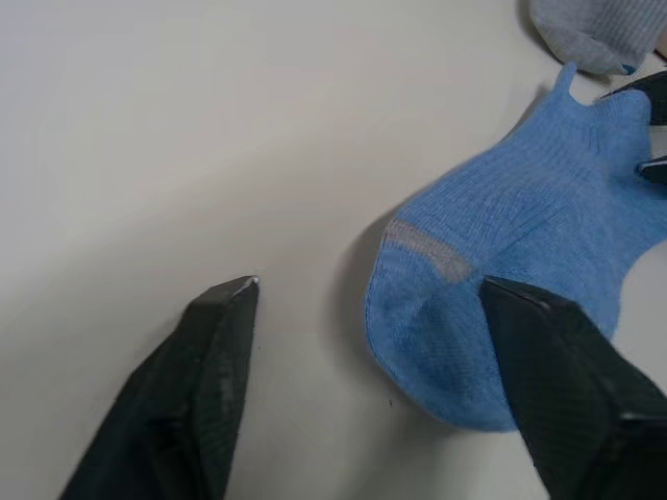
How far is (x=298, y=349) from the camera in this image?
0.319 ft

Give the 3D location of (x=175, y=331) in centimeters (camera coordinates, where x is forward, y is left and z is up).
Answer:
(6.9, 2.6, -1.4)

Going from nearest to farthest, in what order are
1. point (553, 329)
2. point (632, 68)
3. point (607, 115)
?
point (553, 329), point (607, 115), point (632, 68)

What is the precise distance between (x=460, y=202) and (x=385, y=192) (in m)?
0.025

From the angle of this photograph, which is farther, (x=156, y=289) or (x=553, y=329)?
(x=156, y=289)

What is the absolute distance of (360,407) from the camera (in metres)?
0.095

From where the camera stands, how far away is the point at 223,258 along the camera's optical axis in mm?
103

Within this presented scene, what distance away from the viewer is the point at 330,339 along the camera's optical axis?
0.333ft

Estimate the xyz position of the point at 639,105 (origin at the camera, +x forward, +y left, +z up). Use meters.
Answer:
(0.199, -0.150, 0.070)

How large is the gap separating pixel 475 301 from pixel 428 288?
1.4 cm

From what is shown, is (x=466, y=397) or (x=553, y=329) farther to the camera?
(x=466, y=397)

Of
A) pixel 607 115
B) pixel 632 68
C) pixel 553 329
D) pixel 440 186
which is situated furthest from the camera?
pixel 632 68

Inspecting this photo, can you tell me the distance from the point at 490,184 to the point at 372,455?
87 mm

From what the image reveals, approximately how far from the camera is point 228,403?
69 mm

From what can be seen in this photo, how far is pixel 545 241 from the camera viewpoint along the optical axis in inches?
4.95

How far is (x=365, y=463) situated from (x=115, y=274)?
7.0 centimetres

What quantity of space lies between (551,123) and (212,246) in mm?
140

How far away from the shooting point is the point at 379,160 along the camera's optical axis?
0.140 meters

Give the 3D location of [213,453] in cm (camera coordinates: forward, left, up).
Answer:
(6.2, 1.8, -3.1)

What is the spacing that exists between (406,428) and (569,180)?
105mm

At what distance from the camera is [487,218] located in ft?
0.397

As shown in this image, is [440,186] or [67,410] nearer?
[67,410]

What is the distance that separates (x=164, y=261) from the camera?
9.8 centimetres
